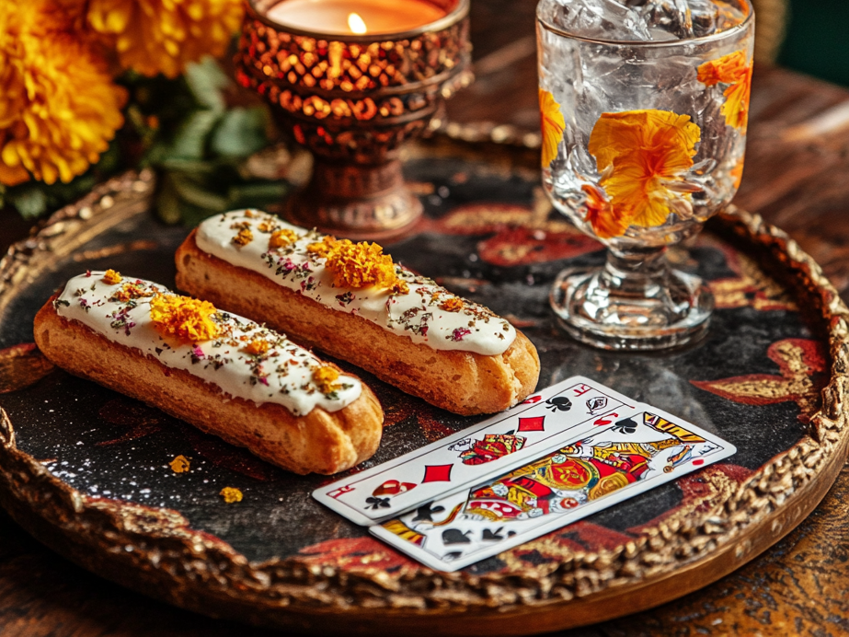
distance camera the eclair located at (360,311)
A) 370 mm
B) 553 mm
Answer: B
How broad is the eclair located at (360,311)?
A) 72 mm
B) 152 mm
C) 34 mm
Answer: C
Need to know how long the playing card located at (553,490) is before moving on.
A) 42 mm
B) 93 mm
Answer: B
